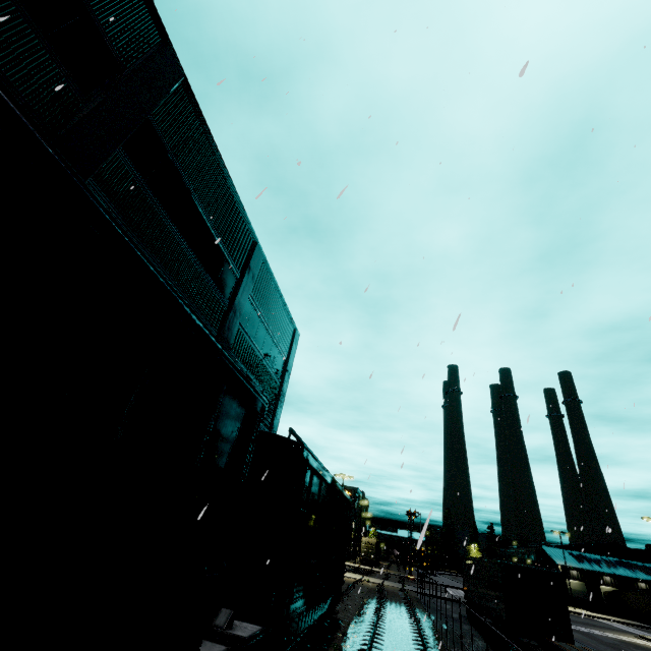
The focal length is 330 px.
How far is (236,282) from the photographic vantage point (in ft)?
49.3

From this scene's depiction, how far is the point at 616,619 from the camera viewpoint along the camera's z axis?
44188mm

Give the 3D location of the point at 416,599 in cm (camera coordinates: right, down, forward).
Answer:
(764, 2300, 2731)

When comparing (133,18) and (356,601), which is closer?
(133,18)

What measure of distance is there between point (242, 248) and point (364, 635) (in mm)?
17433

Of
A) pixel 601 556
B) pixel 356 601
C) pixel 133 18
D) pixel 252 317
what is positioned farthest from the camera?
pixel 601 556

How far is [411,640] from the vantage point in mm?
14094

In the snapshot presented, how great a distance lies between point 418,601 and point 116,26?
37491 millimetres

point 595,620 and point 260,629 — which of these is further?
point 595,620

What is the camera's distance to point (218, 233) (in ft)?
43.7

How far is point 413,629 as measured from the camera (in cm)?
1602

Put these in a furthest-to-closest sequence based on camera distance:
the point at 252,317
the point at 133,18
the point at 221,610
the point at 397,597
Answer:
the point at 397,597
the point at 252,317
the point at 133,18
the point at 221,610

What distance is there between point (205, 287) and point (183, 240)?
2.02 m

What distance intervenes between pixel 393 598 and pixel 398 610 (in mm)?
5615

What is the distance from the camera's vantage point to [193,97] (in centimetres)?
1117

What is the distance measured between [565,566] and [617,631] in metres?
21.8

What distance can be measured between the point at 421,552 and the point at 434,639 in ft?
89.2

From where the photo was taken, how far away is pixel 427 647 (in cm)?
1246

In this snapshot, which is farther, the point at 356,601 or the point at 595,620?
the point at 595,620

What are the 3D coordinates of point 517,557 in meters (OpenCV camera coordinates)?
(42.38, 51.37, 71.94)

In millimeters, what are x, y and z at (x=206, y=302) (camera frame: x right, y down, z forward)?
(-4639, -896, 12742)

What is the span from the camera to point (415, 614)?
18.6 metres

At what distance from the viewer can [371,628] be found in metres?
14.6
